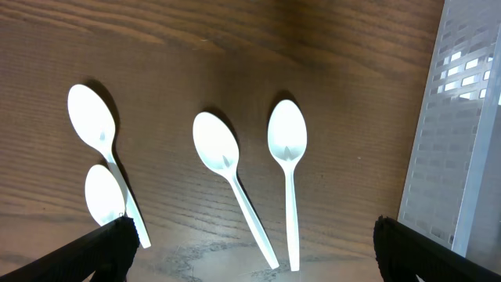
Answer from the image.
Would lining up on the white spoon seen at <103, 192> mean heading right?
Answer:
no
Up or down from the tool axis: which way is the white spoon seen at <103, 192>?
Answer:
down
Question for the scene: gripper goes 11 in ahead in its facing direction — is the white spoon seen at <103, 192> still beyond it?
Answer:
no
